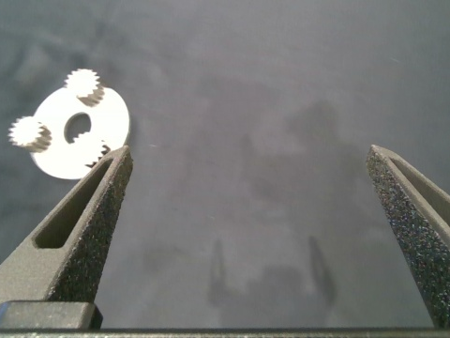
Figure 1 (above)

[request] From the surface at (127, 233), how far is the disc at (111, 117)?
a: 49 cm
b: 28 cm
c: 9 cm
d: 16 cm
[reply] d
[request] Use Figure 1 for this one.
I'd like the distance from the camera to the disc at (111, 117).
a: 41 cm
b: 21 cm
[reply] a
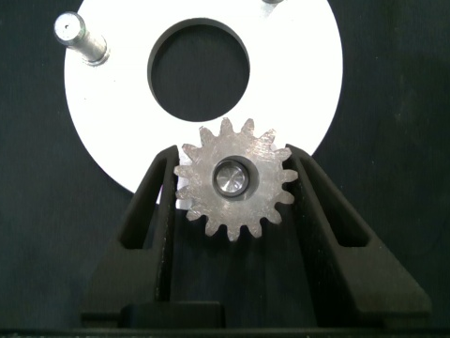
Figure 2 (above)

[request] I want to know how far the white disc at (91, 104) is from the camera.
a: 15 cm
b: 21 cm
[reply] a
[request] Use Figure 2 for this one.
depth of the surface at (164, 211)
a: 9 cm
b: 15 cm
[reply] a
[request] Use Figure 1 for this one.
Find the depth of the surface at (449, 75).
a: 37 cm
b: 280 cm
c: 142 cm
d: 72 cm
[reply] a
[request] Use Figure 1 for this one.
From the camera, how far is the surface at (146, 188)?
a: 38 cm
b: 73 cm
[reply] a
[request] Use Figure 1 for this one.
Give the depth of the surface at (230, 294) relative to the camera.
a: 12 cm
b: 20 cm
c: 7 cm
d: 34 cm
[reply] d
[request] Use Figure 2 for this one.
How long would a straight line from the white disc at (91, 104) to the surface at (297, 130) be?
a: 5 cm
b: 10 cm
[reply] b
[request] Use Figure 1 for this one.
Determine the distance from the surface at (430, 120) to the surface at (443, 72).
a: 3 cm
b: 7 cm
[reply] b
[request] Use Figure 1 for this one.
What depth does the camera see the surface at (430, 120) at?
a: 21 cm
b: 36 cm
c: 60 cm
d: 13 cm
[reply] b
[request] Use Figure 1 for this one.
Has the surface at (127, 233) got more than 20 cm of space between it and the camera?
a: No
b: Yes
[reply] b
